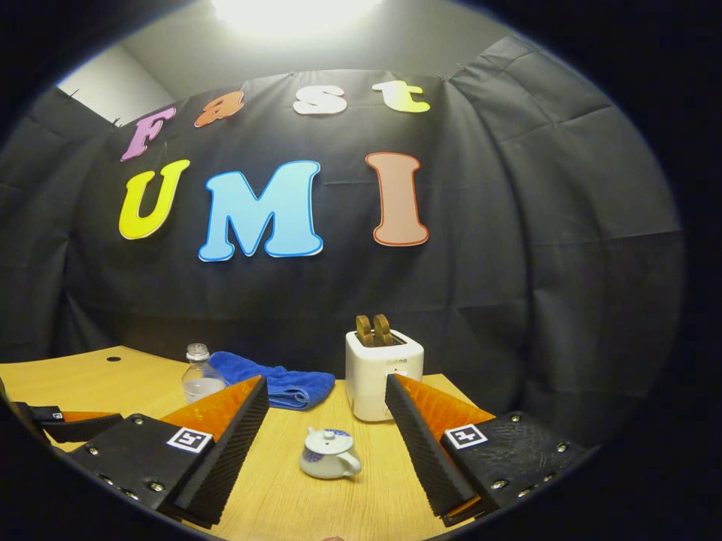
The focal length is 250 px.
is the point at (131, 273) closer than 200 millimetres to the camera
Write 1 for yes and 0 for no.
0

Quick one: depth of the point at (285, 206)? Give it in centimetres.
About 58.6 centimetres.

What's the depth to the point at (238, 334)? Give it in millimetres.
Looks like 557 millimetres.

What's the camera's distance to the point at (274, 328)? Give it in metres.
0.569 metres or so.

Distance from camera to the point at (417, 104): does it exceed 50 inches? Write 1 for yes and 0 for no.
0

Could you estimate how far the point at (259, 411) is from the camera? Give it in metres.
0.104 metres or so.

